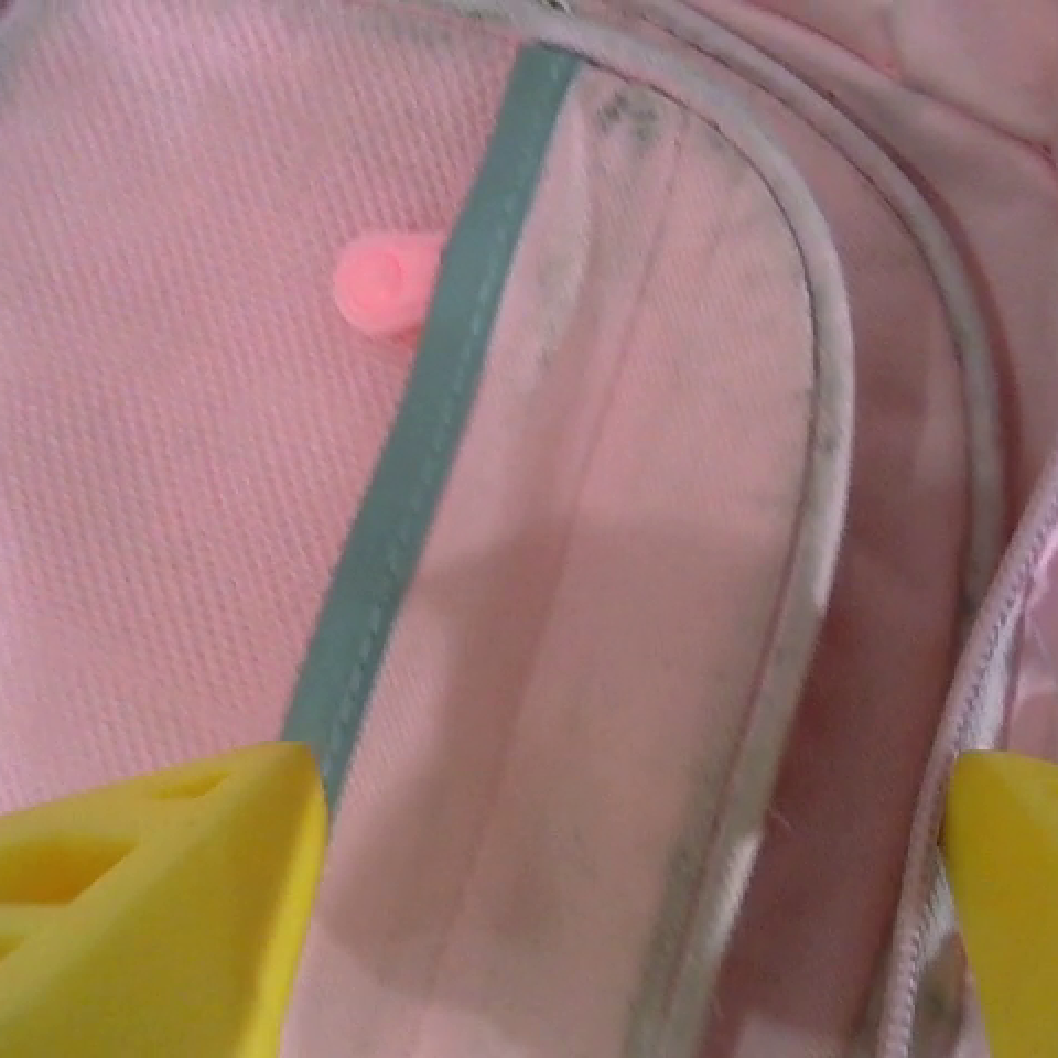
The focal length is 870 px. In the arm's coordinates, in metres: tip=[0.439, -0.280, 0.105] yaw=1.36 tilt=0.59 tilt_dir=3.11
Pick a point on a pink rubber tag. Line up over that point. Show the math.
Pink rubber tag: at (386, 274)
Where the gripper would land: (642, 778)
Error right in the image ≈ -0.036 m
Error up in the image ≈ 0.065 m
Image right, in the arm's axes = (cos(yaw), sin(yaw)) = (cos(1.36), sin(1.36)) = (0.209, 0.978)
Image up, in the arm's axes = (-sin(yaw), cos(yaw)) = (-0.978, 0.209)
Move = error right * image right + error up * image up = -0.036 * (0.209, 0.978) + 0.065 * (-0.978, 0.209) = (-0.071, -0.022) m
New position = tip + move = (0.439, -0.280) + (-0.071, -0.022) = (0.368, -0.302) m
Length of the move = sqrt((-0.071)^2 + (-0.022)^2) = 0.074 m
Lined up already (within 0.02 m)? 0.074 >= 0.02, so no
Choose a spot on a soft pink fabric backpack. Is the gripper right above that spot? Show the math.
Soft pink fabric backpack: at (821, 439)
Where the gripper would land: (642, 778)
Error right in the image ≈ 0.021 m
Error up in the image ≈ 0.039 m
Image right, in the arm's axes = (cos(yaw), sin(yaw)) = (cos(1.36), sin(1.36)) = (0.209, 0.978)
Image up, in the arm's axes = (-sin(yaw), cos(yaw)) = (-0.978, 0.209)
Move = error right * image right + error up * image up = 0.021 * (0.209, 0.978) + 0.039 * (-0.978, 0.209) = (-0.034, 0.029) m
New position = tip + move = (0.439, -0.280) + (-0.034, 0.029) = (0.405, -0.251) m
Length of the move = sqrt((-0.034)^2 + 0.029^2) = 0.045 m
Lined up (within 0.02 m)? 0.045 >= 0.02, so no
